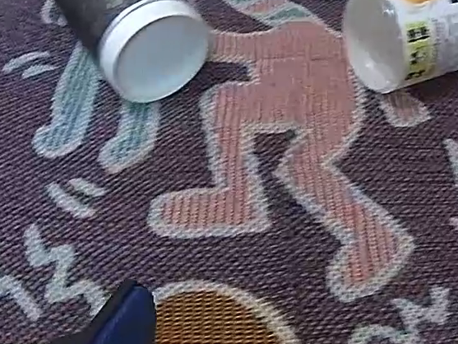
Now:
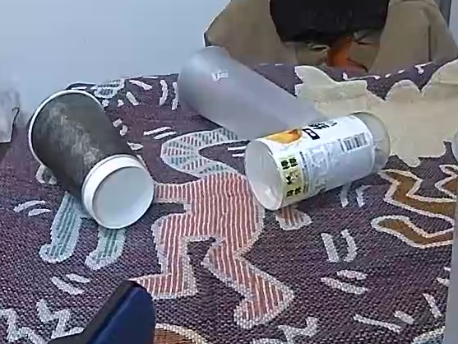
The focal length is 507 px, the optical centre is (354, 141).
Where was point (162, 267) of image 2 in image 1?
[215, 175]
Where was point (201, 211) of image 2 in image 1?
[274, 82]
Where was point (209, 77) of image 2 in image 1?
out of view
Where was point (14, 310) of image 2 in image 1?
out of view
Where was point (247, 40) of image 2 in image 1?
out of view
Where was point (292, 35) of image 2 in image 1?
out of view
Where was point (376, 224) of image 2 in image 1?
out of view
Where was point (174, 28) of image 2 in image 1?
out of view
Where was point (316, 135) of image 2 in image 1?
out of view
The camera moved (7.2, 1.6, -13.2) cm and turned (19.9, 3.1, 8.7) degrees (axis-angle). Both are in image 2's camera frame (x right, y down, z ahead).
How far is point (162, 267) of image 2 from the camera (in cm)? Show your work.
In image 1: (215, 175)
Lens distortion: too large to triangulate
Depth ~ 35.5 cm
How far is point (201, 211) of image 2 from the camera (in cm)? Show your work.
In image 1: (274, 82)
Lens distortion: too large to triangulate
Depth ~ 42.7 cm
